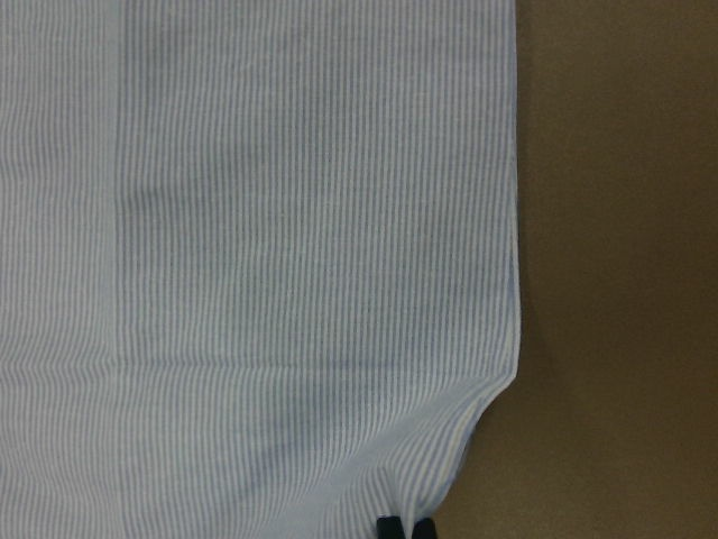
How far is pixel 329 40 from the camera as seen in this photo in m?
0.201

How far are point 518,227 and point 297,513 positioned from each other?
136 millimetres

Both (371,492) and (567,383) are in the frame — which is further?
(567,383)

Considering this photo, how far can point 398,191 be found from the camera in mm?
200

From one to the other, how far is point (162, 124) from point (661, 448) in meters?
0.230

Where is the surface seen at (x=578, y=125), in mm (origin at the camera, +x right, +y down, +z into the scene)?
(82, -54, 196)

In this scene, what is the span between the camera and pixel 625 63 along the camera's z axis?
7.65 inches

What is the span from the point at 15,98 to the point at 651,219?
0.835 ft

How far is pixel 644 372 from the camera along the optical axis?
19.6 cm

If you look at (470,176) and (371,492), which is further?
(470,176)

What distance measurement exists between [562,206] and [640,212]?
0.029m

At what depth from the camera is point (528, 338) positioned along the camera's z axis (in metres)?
0.199

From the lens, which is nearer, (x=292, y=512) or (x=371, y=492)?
(x=371, y=492)

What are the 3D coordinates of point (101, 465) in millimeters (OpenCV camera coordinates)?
(-105, 80, 210)

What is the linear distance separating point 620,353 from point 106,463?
20.8 centimetres

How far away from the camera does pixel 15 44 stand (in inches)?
8.18

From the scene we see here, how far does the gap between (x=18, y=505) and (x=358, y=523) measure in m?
0.156

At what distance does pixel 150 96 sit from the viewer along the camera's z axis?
0.674ft

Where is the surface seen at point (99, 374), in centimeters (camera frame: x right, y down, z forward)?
(-10.6, 4.3, 21.0)

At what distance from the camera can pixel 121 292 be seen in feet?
0.683

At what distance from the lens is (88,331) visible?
0.210 metres
